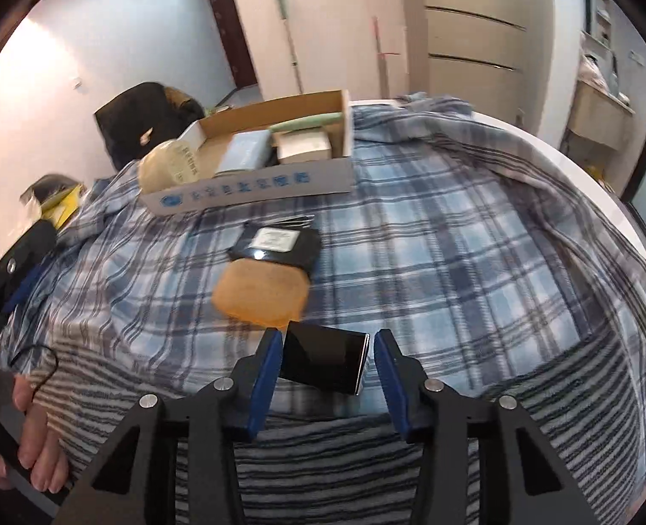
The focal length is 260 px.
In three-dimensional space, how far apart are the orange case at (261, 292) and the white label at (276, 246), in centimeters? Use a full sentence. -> The segment joining the orange case at (261, 292) and the white label at (276, 246) has a length of 3.8 centimeters.
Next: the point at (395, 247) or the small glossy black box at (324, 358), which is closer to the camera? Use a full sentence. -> Of the point at (395, 247) and the small glossy black box at (324, 358), the shallower in depth is the small glossy black box at (324, 358).
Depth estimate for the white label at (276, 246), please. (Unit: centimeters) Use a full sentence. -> The distance between the lens and the white label at (276, 246) is 18.1 centimeters.
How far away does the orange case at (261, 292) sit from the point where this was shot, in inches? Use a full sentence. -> The camera sees the orange case at (261, 292) at a depth of 6.3 inches.
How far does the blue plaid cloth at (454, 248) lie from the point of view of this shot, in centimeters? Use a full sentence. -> The estimated depth of the blue plaid cloth at (454, 248) from the camera is 17.7 centimeters.
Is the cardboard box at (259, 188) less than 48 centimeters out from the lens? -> yes
